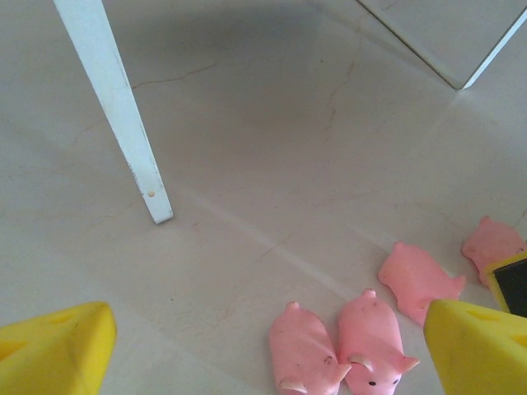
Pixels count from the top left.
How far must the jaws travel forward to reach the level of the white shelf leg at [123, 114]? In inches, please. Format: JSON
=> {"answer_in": 2}
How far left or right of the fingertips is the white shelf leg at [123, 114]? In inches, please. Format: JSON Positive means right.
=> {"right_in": -2}
